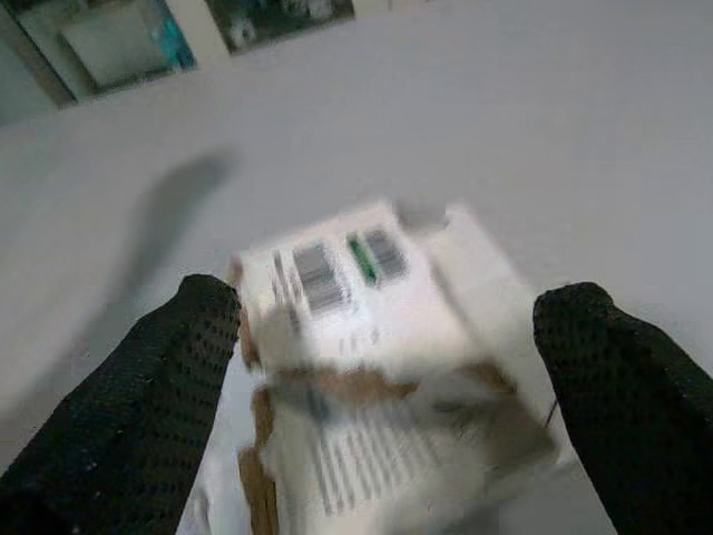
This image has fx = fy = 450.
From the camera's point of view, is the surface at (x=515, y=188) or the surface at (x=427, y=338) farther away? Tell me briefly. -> Farther: the surface at (x=515, y=188)
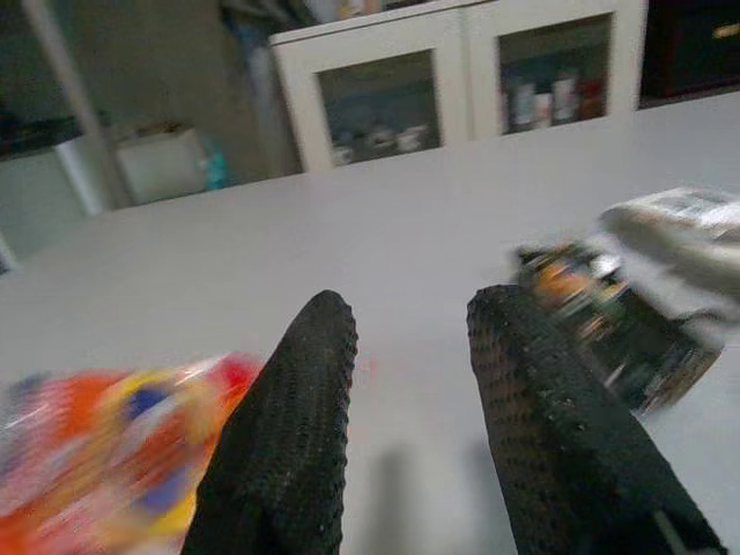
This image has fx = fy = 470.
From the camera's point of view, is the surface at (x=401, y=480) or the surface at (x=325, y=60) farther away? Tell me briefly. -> Farther: the surface at (x=325, y=60)
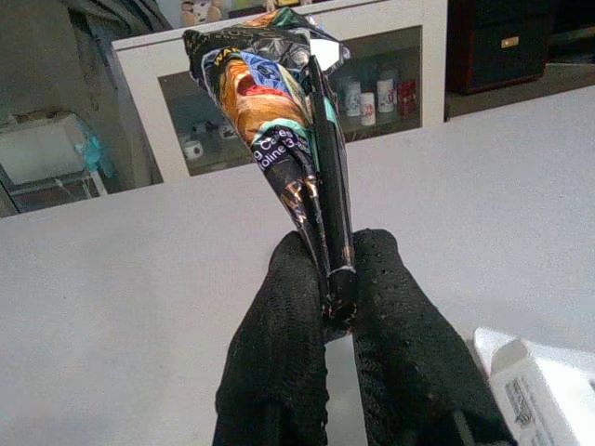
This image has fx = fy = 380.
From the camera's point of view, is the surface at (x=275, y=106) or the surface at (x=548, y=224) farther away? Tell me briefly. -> Farther: the surface at (x=548, y=224)
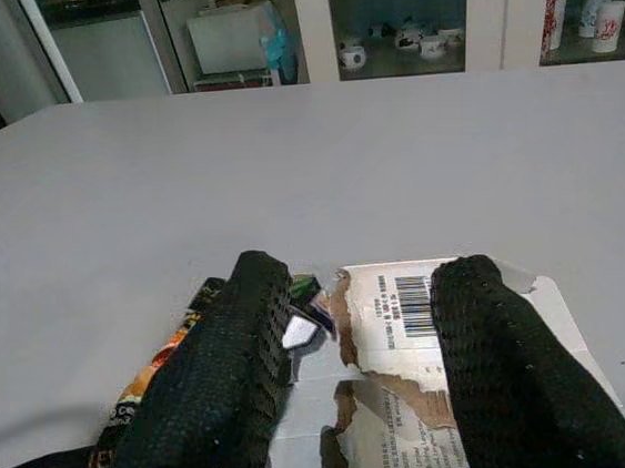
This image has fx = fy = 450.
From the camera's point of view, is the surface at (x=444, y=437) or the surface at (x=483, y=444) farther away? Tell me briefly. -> Farther: the surface at (x=444, y=437)
